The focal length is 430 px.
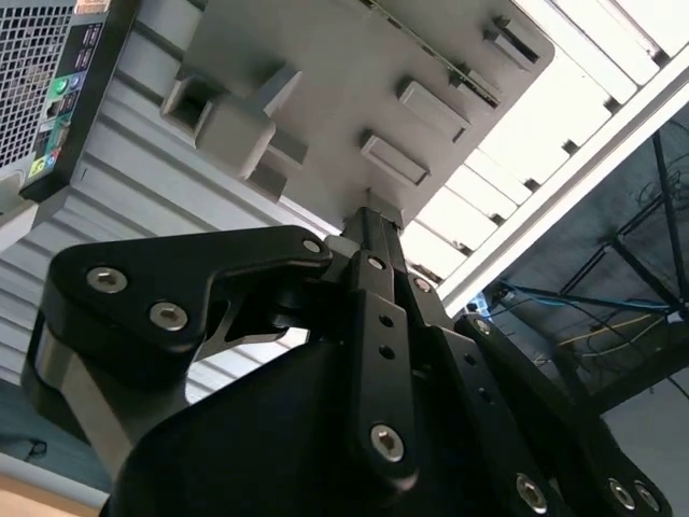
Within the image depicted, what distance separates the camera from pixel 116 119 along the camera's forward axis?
33.8 centimetres

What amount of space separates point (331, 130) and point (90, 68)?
0.178 meters

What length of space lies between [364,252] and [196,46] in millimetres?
256

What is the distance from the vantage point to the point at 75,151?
335mm

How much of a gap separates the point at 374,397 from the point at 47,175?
370 mm

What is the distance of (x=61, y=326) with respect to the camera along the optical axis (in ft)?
0.234

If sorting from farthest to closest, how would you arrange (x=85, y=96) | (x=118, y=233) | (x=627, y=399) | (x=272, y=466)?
(x=627, y=399)
(x=118, y=233)
(x=85, y=96)
(x=272, y=466)

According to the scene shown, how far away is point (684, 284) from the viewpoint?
1060 millimetres

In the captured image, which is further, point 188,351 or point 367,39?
point 367,39

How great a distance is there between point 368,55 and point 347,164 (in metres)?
0.082

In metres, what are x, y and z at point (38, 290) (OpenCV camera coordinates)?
(-0.312, 0.036, 0.432)

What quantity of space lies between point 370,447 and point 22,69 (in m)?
0.285

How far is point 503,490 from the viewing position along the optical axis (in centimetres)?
6.5

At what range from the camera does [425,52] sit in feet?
0.979

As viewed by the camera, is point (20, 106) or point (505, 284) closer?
point (20, 106)

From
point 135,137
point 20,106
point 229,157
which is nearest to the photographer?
point 229,157

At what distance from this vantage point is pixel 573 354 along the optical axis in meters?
1.501

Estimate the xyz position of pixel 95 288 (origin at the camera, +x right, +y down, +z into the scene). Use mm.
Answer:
(-43, 6, 73)

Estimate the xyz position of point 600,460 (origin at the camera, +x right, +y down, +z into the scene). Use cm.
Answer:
(5.3, 4.2, 8.6)

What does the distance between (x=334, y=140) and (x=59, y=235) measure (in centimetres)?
27.6

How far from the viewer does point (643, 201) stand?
1.240 meters

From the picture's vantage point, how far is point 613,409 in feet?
4.146
